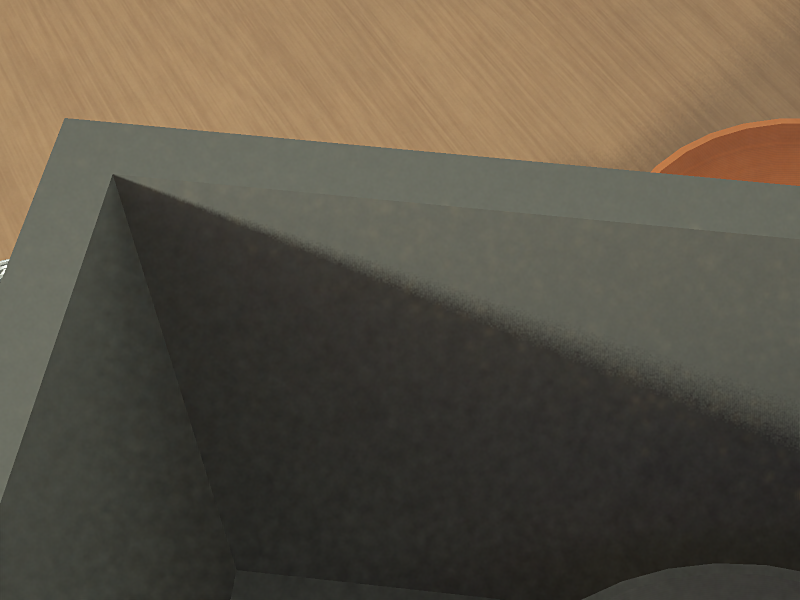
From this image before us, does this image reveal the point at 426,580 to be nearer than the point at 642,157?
Yes

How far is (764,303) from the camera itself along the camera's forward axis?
8.38 inches

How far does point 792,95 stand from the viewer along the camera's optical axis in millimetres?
525

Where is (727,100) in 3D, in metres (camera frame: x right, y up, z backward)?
(0.162, 0.099, -0.522)

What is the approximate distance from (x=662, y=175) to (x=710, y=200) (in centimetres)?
1.0

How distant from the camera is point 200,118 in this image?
50.8 cm

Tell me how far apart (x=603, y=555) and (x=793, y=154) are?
0.221 metres

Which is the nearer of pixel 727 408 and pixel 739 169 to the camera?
pixel 727 408

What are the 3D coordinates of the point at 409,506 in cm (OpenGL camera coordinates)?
(0.3, -6.2, -31.6)

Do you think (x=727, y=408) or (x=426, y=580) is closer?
(x=727, y=408)

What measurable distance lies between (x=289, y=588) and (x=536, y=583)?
8.8 centimetres

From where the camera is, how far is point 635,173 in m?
0.203

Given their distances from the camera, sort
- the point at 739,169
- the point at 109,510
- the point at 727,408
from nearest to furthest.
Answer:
the point at 109,510 < the point at 727,408 < the point at 739,169

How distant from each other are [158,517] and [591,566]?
0.149m

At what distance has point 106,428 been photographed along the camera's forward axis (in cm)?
21.2

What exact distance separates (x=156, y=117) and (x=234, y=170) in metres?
0.324

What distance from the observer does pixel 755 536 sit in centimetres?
30.8

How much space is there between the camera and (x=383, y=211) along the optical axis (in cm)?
20.1

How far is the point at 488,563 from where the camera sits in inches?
13.72

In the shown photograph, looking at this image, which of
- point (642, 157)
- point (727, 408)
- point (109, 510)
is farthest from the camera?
point (642, 157)

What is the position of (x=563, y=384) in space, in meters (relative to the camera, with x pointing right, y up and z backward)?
(0.038, -0.020, -0.248)

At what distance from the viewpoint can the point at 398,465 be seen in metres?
0.294

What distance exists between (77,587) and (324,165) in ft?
0.311
